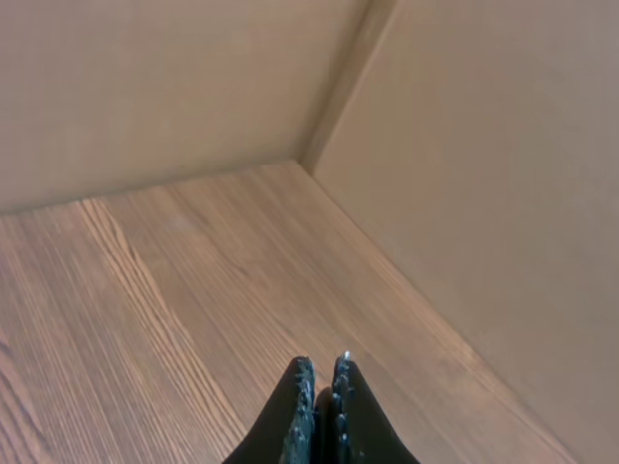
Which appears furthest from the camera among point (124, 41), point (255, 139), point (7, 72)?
point (255, 139)

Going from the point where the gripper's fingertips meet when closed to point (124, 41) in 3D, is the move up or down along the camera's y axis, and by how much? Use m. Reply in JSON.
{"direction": "up", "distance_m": 0.260}

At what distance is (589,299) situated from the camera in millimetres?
519

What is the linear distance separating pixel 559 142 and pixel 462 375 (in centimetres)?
35.4

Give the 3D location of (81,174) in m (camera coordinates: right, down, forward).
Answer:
(-0.316, -0.080, 0.596)

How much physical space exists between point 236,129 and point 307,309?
0.334 meters

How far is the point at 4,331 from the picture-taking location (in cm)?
45.2

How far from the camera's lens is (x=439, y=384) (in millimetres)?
588

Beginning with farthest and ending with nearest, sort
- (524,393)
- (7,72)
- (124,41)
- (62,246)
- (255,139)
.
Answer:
1. (255,139)
2. (524,393)
3. (62,246)
4. (124,41)
5. (7,72)

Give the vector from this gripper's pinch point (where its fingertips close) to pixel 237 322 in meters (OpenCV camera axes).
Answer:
(-0.096, 0.085, 0.456)

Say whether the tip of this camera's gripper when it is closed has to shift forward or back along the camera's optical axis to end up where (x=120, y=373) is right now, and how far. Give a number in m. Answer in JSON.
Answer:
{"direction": "forward", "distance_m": 0.365}

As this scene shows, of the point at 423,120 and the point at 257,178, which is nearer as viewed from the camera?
the point at 423,120

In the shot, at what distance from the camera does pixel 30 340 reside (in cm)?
45.3

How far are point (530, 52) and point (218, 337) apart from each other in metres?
0.530

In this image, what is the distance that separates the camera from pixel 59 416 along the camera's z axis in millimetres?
414

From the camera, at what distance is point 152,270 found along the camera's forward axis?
22.29 inches

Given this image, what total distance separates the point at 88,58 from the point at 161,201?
22.5cm

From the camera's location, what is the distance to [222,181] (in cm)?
73.8

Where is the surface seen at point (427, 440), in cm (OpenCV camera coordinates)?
(15.0, 26.4, 52.2)

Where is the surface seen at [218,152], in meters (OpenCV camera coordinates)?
(-0.157, -0.138, 0.737)

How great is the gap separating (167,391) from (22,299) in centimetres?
19.3

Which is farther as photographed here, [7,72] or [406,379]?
[406,379]

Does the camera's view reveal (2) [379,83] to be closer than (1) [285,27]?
No

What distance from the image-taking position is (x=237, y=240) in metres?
0.652

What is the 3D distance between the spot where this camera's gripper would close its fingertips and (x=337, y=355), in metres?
0.492

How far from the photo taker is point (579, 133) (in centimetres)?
48.9

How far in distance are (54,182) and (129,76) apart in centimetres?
17.9
